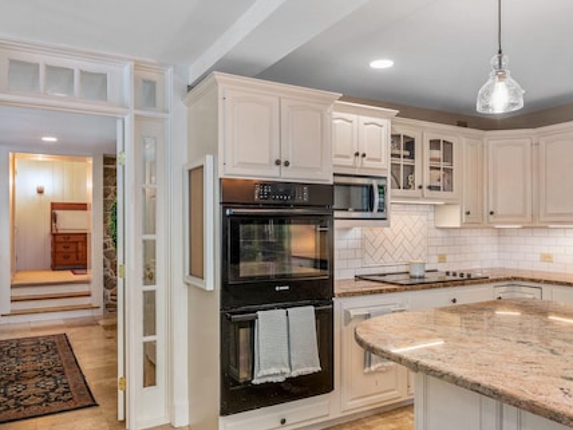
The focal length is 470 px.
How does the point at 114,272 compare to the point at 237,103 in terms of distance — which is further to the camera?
the point at 114,272

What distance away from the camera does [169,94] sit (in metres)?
3.41

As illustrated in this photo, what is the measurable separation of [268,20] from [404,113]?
7.58ft

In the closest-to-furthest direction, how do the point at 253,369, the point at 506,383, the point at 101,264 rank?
1. the point at 506,383
2. the point at 253,369
3. the point at 101,264

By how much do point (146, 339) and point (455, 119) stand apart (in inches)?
138

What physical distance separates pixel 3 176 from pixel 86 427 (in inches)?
172

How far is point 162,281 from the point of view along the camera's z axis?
336 centimetres

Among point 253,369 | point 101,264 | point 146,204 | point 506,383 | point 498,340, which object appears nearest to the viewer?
point 506,383

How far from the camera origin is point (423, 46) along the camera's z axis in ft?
9.90

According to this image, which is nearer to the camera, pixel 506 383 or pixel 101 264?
pixel 506 383

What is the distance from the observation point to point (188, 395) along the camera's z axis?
333 cm

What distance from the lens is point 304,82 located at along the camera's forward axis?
383 centimetres

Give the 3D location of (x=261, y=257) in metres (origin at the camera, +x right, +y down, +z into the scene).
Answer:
(-0.15, 0.26, 2.88)

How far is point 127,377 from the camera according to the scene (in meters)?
3.25

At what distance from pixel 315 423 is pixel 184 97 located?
2.43 meters

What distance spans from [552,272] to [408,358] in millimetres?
3608

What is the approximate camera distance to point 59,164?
965cm

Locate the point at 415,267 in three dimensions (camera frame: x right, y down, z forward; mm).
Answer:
(1110, 449, 3980)

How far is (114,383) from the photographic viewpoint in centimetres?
417

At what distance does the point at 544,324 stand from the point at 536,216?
8.90 ft

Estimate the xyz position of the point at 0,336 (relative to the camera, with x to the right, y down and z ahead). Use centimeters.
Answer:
(-342, 147, 578)

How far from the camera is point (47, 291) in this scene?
7557 millimetres

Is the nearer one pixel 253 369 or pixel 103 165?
pixel 253 369
